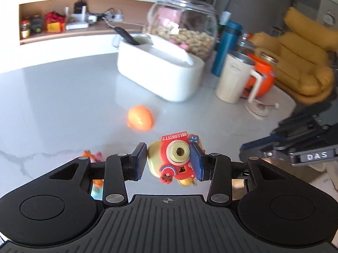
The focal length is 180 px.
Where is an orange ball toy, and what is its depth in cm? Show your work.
Pixel: (140, 122)
Edges: (126, 118), (153, 118)
Span in pixels = 153 - 126 = 27 px
True span ≈ 5.5 cm
Depth = focal length × true span / span in pixels = 180 × 5.5 / 27 = 36.7 cm
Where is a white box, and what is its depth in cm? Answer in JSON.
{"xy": [160, 73], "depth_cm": 41.4}
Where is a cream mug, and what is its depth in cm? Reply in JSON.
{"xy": [233, 77], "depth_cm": 45.8}
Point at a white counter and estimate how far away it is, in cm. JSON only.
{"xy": [47, 101], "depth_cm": 33.6}
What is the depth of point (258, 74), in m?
0.431
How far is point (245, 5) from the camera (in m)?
2.399
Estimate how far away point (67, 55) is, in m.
1.251
